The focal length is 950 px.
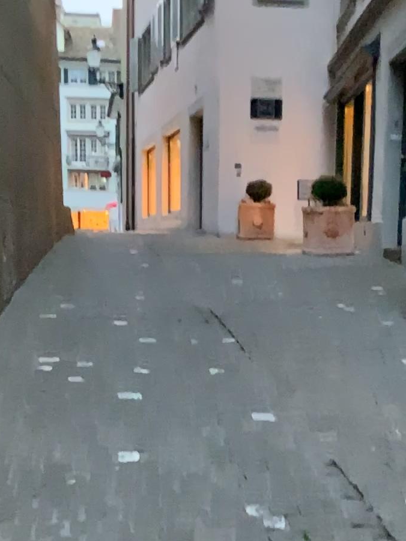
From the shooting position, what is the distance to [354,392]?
4599mm

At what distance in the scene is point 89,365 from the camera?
193 inches

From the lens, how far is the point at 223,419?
410 centimetres

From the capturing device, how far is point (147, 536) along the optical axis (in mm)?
2847

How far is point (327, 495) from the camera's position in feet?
10.7

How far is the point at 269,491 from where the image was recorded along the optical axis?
3.29 meters
